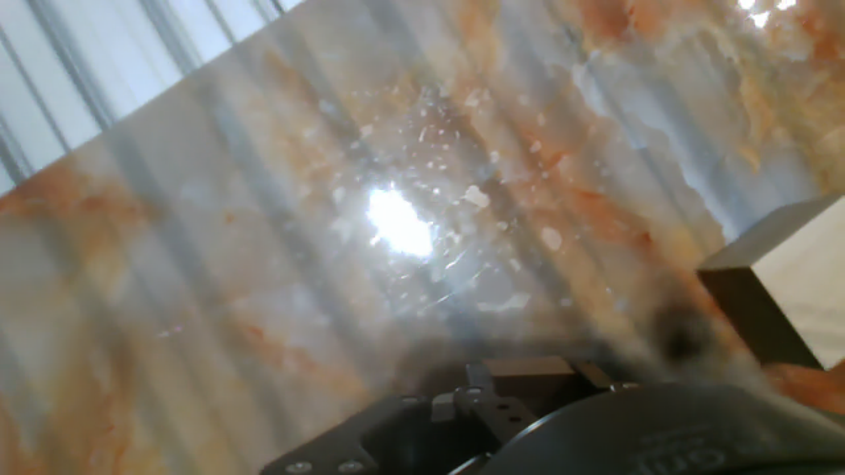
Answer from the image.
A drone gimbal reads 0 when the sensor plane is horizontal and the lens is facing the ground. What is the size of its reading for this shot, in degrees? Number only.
5
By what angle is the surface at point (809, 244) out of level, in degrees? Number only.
5
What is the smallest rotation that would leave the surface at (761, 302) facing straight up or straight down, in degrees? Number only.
90
